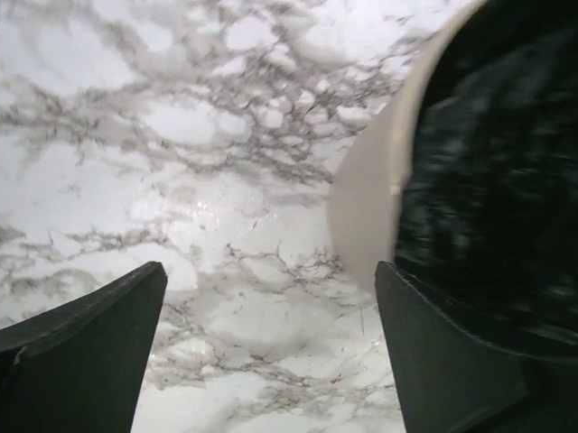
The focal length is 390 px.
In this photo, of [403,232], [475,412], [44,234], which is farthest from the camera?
[44,234]

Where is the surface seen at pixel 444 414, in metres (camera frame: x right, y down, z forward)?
(0.035, 0.045, 0.087)

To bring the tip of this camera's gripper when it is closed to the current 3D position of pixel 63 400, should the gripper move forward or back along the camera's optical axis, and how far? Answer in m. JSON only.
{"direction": "back", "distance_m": 0.068}

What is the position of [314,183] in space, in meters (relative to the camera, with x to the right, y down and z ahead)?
(0.028, -0.036, 0.430)

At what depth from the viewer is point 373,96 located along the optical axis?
1.457 feet

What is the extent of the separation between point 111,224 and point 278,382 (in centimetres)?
24.2

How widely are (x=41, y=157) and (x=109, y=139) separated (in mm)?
70

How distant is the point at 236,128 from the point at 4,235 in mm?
261

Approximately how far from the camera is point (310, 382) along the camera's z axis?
416 millimetres

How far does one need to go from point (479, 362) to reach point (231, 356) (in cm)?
37.1

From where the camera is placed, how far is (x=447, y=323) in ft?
0.281

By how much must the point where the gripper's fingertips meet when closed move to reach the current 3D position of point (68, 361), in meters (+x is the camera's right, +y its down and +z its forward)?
(-0.040, 0.010, -0.067)

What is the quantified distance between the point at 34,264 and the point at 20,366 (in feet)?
1.280

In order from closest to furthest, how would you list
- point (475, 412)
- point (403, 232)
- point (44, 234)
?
point (475, 412) < point (403, 232) < point (44, 234)

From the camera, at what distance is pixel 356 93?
44.2cm

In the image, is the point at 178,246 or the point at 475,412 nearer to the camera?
the point at 475,412

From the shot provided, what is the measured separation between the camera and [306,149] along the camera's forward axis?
43.2 cm

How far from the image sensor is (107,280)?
0.401 metres

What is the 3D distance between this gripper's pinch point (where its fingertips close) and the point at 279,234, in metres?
0.274

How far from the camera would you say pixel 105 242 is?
0.403 metres

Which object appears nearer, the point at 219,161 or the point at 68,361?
the point at 68,361

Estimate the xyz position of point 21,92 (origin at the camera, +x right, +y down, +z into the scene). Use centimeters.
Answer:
(-27.9, -12.9, 40.4)

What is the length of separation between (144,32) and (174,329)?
320mm

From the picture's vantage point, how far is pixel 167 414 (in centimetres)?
39.8

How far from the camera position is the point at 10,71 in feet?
1.325

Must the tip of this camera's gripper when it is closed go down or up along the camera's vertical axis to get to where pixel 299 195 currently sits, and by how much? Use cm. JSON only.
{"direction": "up", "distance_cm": 4.4}

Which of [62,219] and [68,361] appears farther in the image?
[62,219]
